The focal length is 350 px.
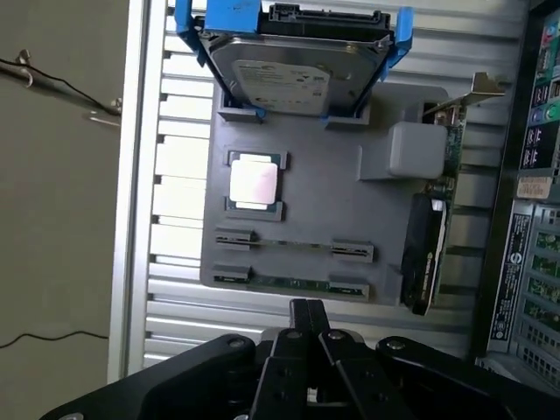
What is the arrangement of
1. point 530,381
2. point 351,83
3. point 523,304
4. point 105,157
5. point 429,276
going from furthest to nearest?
1. point 105,157
2. point 523,304
3. point 530,381
4. point 429,276
5. point 351,83

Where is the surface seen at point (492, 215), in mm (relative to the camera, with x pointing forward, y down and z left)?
(313, 1, -195)

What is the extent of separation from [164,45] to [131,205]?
0.523 feet

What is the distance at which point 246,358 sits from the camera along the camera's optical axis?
0.320 feet

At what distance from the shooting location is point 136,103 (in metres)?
0.335

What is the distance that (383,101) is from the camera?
0.317m

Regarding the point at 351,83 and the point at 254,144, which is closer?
the point at 351,83

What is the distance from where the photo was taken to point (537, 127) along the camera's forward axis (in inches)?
11.39

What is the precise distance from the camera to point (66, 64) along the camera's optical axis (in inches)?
45.33

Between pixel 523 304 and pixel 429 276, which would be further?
pixel 523 304

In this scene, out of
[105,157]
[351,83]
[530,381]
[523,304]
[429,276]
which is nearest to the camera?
[351,83]

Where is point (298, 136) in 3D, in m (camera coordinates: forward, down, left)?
(0.322, -0.073, -0.018)

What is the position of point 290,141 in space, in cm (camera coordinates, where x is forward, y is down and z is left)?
(32.3, -6.8, -1.0)

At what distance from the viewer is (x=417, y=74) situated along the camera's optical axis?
0.323 meters

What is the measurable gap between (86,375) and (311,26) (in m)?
1.441

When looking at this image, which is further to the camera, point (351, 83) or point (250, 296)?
point (250, 296)

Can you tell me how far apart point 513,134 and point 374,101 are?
12.6 cm

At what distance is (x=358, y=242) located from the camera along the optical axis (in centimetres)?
31.6

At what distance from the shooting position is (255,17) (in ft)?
0.543

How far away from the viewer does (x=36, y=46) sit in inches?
45.46

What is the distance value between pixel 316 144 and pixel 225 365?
257mm

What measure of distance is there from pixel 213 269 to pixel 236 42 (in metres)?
0.202

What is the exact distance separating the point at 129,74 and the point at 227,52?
7.55 inches
